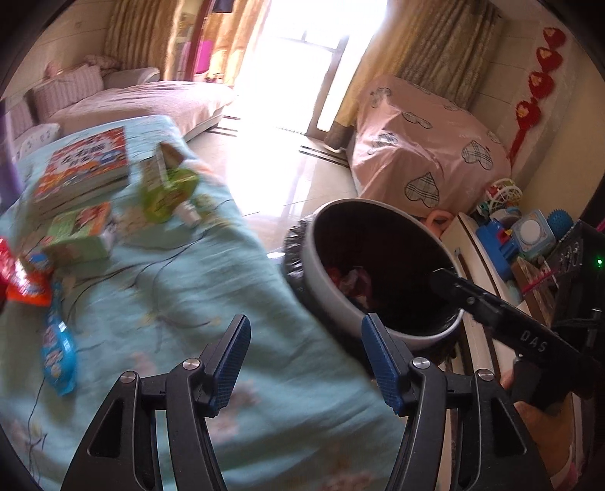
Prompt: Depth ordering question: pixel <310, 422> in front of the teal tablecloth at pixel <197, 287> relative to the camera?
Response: Yep.

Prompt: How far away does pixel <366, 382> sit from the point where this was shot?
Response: 157 mm.

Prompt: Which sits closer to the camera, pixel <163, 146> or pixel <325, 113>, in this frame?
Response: Pixel <163, 146>.

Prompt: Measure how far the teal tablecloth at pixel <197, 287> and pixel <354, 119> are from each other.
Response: 1893 mm.

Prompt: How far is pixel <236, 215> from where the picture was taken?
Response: 248 mm.

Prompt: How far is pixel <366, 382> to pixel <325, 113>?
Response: 2185 mm.

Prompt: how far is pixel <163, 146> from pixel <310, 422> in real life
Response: 328 mm.

